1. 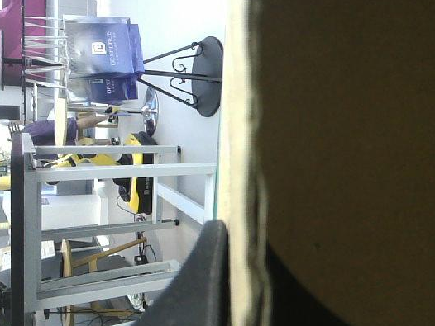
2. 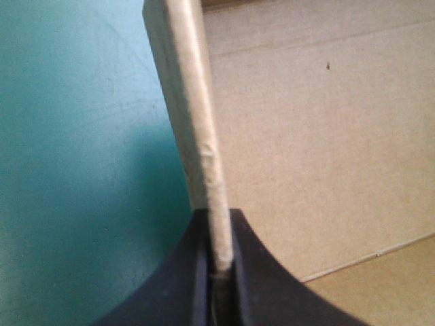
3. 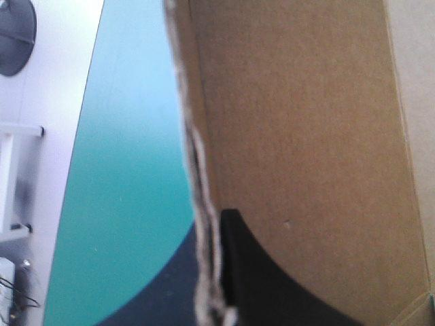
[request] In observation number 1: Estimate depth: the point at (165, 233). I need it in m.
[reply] 2.69
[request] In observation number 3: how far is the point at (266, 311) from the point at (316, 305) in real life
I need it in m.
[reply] 0.01
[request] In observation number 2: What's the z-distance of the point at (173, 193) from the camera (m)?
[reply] 0.30
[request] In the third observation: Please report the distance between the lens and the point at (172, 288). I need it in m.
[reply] 0.07
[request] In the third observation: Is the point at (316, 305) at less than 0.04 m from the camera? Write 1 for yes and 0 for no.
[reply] 0
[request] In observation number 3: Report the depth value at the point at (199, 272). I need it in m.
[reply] 0.08
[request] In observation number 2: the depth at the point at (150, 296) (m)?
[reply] 0.07
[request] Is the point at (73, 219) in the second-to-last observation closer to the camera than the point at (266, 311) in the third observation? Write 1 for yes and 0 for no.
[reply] 0
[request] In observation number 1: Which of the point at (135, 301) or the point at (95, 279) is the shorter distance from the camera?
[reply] point at (95, 279)
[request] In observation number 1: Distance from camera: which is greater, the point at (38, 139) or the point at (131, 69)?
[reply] point at (38, 139)
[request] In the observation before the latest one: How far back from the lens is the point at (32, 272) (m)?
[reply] 0.27
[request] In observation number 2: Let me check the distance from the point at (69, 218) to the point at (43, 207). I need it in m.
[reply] 0.02
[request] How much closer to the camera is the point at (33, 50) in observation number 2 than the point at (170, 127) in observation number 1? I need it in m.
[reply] 2.30
